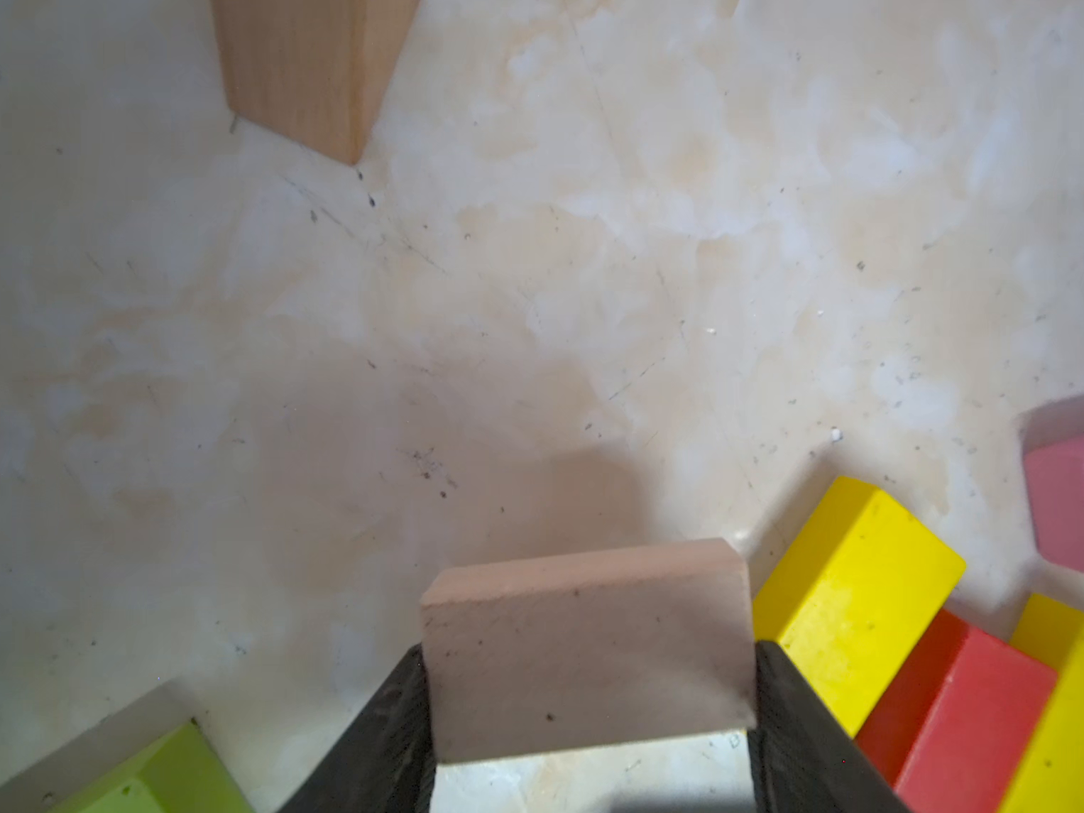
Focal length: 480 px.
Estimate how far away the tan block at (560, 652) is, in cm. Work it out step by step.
Physical size ≈ 5.8 cm
Endpoints: (427, 668), (751, 630)
Size in pixels = √((751 − 427)² + (668 − 630)²) = 326 px
Depth = focal length × physical size ÷ size in pixels = 480 × 5.8 ÷ 326 = 8.5 cm
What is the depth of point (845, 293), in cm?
11.8
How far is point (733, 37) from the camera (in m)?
0.112
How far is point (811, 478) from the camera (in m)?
0.119
